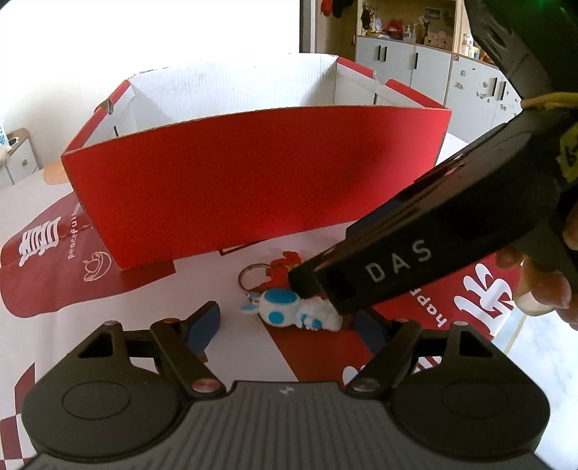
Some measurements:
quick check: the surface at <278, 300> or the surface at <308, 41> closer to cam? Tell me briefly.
That's the surface at <278, 300>.
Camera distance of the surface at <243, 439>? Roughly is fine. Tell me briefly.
It's 0.04 m away.
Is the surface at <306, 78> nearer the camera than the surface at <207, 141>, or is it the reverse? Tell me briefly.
I'd say the surface at <207, 141>.
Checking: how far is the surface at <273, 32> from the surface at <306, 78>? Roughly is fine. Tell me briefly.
Somewhere around 0.99 m.
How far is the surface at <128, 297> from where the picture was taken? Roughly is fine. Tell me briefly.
I'd say 0.16 m.
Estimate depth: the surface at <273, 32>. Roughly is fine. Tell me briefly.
It's about 0.97 m away.
